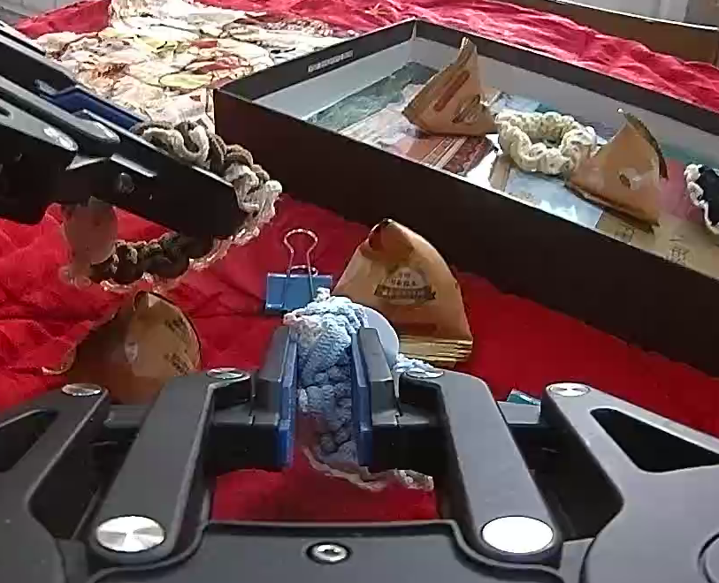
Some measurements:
range to the blue binder clip at (298,281): 258 mm.
the light blue crocheted scrunchie at (325,344) range from camera: 128 mm.
the surface at (275,226) or the surface at (523,79) farther away: The surface at (523,79).
